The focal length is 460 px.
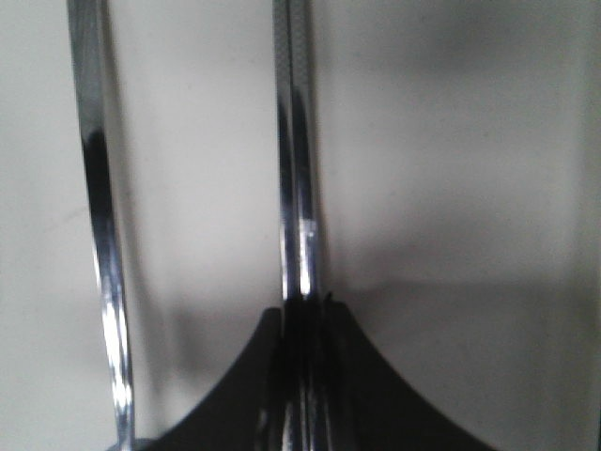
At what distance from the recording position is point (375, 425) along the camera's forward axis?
0.217 feet

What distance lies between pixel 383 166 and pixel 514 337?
57mm

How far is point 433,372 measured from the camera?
0.126 meters

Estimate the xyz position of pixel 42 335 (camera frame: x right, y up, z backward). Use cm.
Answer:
(-7.4, -3.5, -13.6)

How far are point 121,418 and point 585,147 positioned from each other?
14.6 cm

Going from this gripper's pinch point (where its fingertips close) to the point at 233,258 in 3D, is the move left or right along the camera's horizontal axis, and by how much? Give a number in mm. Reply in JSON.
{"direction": "left", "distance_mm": 21}

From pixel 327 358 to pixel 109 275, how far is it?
7.5 cm

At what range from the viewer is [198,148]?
5.06 inches

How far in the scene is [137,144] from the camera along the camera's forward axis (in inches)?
5.12

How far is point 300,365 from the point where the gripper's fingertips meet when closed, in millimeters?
12

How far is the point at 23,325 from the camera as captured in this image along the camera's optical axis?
136mm

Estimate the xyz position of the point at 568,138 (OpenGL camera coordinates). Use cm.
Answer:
(6.9, 1.9, -11.8)

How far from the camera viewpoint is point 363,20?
0.402 ft

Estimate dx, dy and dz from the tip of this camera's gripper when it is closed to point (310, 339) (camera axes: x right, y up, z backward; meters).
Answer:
(0.001, -0.002, -0.009)

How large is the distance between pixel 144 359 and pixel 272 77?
0.287 feet

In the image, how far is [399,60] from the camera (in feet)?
0.402

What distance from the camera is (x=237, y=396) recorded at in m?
0.075

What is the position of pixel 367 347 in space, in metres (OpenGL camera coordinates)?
(0.014, -0.026, -0.089)

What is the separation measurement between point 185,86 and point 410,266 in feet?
0.258

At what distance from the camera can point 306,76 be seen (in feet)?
0.407

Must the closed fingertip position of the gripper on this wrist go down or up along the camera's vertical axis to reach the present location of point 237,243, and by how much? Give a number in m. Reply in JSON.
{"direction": "up", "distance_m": 0.024}
